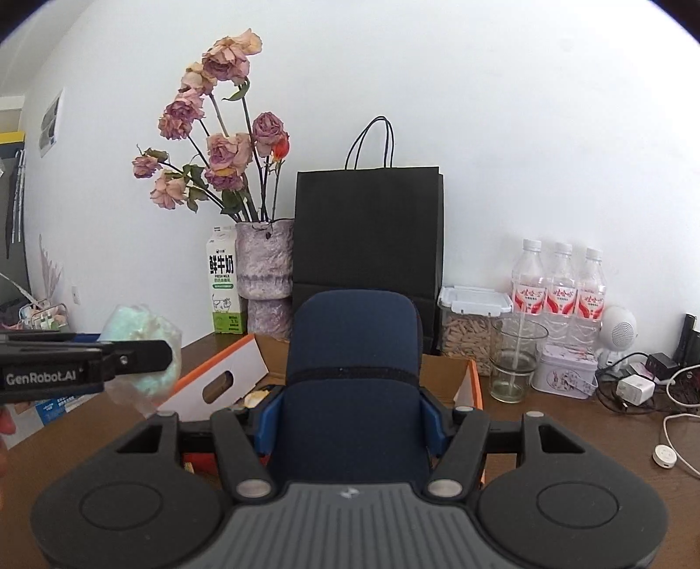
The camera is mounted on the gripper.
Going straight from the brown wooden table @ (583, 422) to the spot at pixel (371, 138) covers 59.7 centimetres.
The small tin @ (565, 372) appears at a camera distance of 41.8 centimetres.
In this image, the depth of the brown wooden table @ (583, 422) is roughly 35.4 centimetres.
